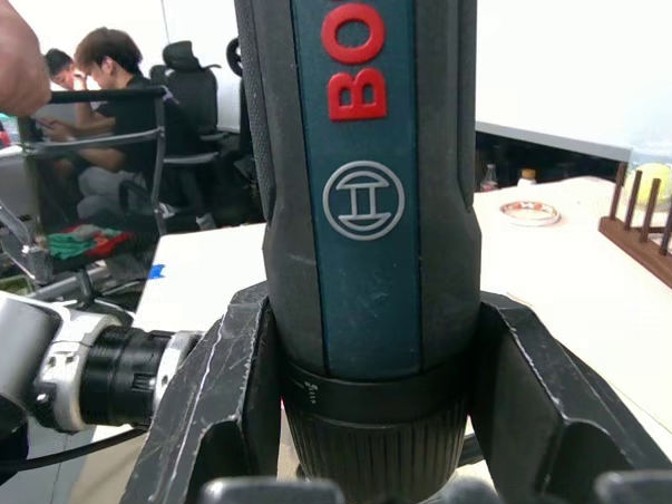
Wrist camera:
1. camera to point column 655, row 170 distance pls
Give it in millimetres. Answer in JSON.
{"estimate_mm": 635}
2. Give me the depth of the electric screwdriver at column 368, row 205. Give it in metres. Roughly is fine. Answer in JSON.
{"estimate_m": 0.06}
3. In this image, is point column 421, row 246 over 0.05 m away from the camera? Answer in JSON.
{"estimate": true}
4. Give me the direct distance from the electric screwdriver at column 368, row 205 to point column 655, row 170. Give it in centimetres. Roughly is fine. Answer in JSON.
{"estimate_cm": 75}
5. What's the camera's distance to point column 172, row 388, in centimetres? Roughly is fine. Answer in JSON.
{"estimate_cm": 6}
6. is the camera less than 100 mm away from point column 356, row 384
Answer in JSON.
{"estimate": true}
